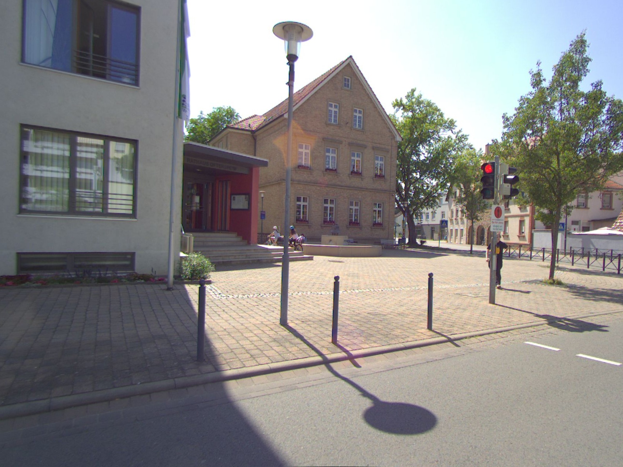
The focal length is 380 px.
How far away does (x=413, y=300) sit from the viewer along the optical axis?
8291 mm

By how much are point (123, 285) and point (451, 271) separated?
11168 millimetres

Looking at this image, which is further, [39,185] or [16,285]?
[39,185]

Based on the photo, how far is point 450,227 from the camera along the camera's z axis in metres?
66.6

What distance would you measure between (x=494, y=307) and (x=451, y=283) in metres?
3.42

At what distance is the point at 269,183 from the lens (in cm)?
3215

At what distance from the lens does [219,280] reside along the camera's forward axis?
9623mm

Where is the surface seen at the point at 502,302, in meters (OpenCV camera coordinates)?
(4.29, 1.49, 8.34)

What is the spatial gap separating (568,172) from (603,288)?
12.1ft

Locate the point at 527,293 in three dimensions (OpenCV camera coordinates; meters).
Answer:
(5.75, 1.54, 9.83)

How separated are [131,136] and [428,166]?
33.7 meters

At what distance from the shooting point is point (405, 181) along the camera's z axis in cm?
4662

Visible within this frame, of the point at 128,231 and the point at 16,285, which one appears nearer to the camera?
the point at 16,285

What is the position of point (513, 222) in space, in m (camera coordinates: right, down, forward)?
(24.62, -1.33, 45.26)

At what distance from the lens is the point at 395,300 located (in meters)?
8.22

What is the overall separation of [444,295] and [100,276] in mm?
7839

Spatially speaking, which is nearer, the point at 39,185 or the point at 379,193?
the point at 39,185

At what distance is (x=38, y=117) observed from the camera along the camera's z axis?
362 inches

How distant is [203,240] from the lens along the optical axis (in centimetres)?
1653

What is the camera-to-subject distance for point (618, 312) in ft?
25.2

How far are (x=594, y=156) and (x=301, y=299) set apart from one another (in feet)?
30.2

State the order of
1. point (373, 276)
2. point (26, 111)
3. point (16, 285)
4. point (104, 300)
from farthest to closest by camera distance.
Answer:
point (373, 276), point (26, 111), point (16, 285), point (104, 300)

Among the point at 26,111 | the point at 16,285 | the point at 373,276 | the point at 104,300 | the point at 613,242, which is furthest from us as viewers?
the point at 613,242
